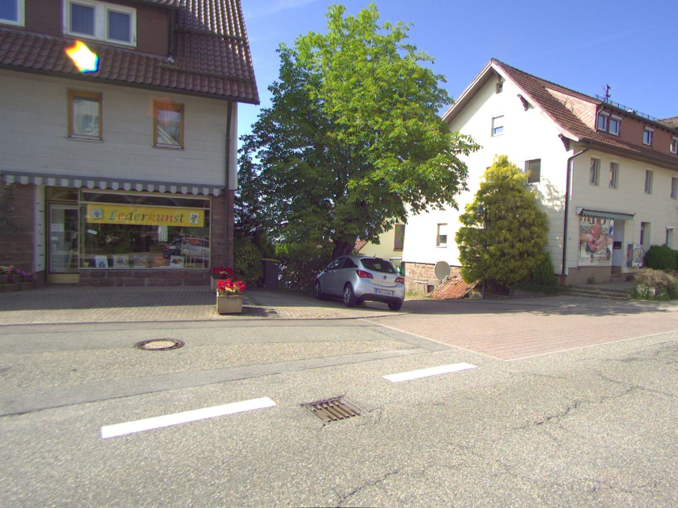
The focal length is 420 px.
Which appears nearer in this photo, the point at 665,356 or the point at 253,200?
the point at 665,356

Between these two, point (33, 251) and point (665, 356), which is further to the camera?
point (33, 251)

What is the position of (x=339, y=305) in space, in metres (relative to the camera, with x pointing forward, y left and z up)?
(10.43, -0.01, -1.24)

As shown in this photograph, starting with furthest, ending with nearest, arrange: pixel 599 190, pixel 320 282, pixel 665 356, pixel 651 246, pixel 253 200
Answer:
pixel 651 246
pixel 599 190
pixel 253 200
pixel 320 282
pixel 665 356

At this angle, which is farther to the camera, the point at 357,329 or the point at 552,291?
the point at 552,291

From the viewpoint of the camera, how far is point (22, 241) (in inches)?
431

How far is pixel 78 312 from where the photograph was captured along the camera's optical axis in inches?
321

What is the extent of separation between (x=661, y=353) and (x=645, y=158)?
1853cm

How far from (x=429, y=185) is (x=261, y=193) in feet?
21.8

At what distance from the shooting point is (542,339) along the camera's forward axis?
7257 millimetres

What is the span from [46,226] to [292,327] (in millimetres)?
8649

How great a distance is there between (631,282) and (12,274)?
20132mm

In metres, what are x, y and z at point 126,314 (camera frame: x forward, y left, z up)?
(8.02, 4.08, -1.12)

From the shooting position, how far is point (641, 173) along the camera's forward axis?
68.6 feet

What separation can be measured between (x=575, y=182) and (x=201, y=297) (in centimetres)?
1601

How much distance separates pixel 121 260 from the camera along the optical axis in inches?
482

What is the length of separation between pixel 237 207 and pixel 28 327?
10109 mm

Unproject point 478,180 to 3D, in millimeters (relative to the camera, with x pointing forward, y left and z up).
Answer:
(20122, -6735, 3422)

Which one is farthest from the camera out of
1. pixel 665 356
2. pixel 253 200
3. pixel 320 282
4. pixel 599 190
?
pixel 599 190

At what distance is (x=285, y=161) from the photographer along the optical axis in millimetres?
13591

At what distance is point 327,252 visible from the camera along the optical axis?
1706 cm

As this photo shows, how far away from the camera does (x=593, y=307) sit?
506 inches

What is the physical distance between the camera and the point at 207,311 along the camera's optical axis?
844cm
